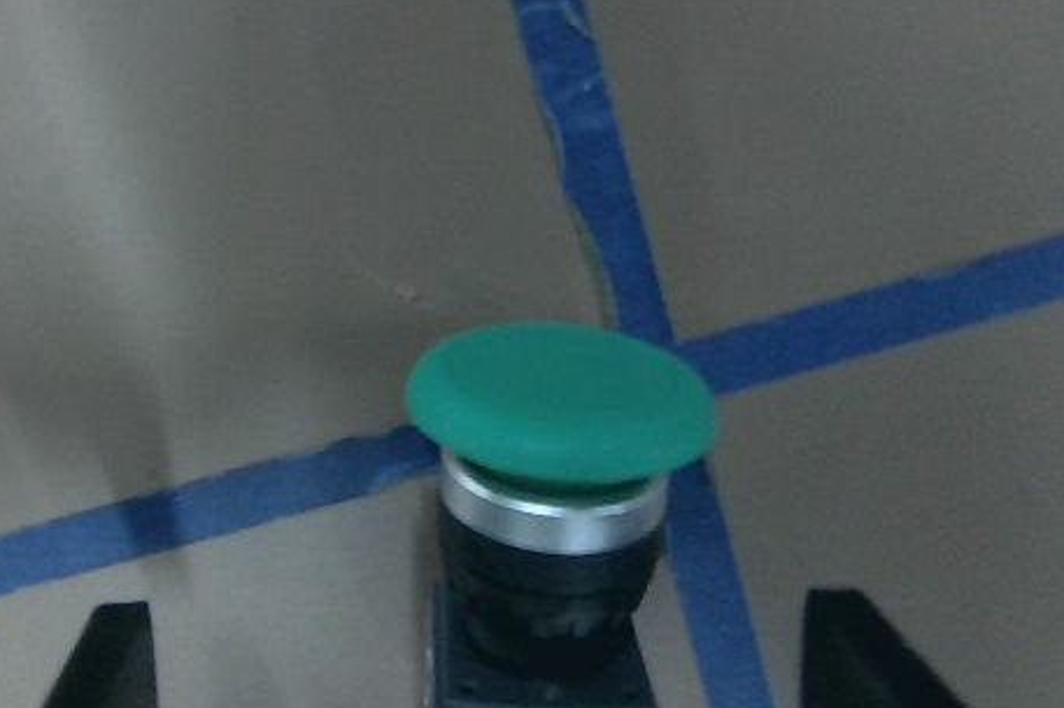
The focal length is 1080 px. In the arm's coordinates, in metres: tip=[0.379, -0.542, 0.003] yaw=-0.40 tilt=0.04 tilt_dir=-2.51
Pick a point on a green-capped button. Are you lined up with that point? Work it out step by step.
Green-capped button: pixel (548, 404)
Going straight down, the gripper lands at: (469, 622)
Gap right in the image ≈ 0.009 m
Gap up in the image ≈ 0.041 m
Image right, in the arm's axes = (cos(yaw), sin(yaw)) = (cos(-0.40), sin(-0.40)) = (0.921, -0.389)
Image up, in the arm's axes = (-sin(yaw), cos(yaw)) = (0.389, 0.921)
Move = gap right · image right + gap up · image up = 0.009 · (0.921, -0.389) + 0.041 · (0.389, 0.921) = (0.024, 0.034) m
New position = tip + move = (0.379, -0.542) + (0.024, 0.034) = (0.403, -0.508) m
Length of the move = √(0.024² + 0.034²) = 0.042 m
Lined up (within 0.02 m)? 0.042 ≥ 0.02, so no
